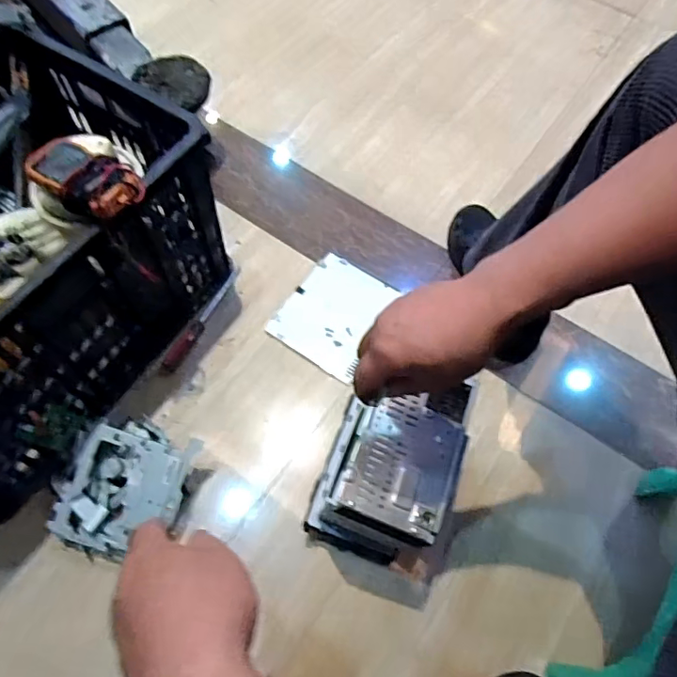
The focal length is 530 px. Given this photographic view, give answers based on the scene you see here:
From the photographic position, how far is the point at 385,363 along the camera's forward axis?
0.383 m

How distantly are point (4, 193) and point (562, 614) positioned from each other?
955 mm

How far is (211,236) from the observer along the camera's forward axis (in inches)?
30.24

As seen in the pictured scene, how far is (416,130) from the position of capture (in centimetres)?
102.9

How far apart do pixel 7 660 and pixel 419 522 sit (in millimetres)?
529

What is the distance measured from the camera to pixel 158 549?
0.947 feet

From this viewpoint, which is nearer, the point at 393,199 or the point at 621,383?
the point at 621,383

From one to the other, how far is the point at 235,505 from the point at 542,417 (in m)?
0.448

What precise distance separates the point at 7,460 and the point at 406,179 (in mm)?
755

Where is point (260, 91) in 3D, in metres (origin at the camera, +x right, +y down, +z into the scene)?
(-0.152, -0.482, 1.038)

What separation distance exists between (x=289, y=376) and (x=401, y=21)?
0.868m

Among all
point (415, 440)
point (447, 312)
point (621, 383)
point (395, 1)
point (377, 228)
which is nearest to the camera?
point (447, 312)

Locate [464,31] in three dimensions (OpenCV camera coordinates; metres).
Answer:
(0.277, -0.677, 1.172)

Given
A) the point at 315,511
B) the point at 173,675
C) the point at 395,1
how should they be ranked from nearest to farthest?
the point at 173,675 → the point at 315,511 → the point at 395,1

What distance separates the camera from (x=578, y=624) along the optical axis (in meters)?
0.640

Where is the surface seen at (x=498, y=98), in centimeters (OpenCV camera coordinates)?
(32.4, -48.5, 107.3)

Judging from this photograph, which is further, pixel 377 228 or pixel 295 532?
pixel 377 228

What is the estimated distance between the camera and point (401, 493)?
0.518 metres

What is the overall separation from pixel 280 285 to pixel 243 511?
35.6cm

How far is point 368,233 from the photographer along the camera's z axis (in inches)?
35.67

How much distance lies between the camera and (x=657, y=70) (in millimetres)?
397

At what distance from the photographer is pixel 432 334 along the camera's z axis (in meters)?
0.370

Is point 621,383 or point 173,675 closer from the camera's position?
point 173,675
